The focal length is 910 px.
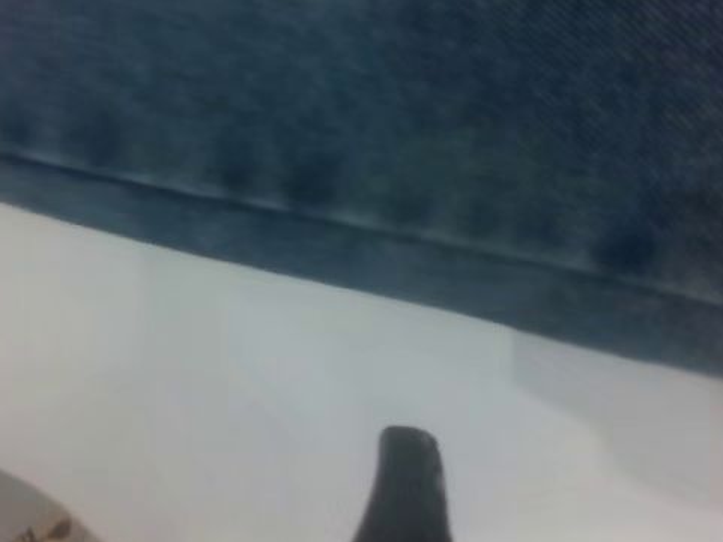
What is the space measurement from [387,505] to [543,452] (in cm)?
8.1

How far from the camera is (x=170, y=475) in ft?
0.748

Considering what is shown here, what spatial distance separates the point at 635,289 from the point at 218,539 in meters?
0.127

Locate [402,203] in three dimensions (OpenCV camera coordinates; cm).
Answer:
(0.7, -1.2, 16.7)

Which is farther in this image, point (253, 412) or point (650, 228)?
point (253, 412)

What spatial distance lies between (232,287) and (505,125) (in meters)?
0.072

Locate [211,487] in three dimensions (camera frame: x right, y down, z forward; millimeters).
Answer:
(-37, 53, 223)

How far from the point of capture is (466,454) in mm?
184

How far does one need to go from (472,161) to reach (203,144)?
57 mm

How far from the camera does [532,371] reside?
17.0 centimetres

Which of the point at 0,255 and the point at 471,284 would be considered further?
the point at 0,255

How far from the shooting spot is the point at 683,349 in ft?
0.511

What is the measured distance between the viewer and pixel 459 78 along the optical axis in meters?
0.153

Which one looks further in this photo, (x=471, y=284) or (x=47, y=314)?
(x=47, y=314)

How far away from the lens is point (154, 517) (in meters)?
0.238

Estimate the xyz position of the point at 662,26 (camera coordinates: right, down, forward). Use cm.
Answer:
(4.4, -3.6, 13.6)

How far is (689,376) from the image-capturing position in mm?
158

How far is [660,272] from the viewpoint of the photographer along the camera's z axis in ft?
0.498

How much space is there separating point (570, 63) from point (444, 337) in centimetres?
5.7

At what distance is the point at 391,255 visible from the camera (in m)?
0.174

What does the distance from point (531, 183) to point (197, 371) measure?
0.307 feet
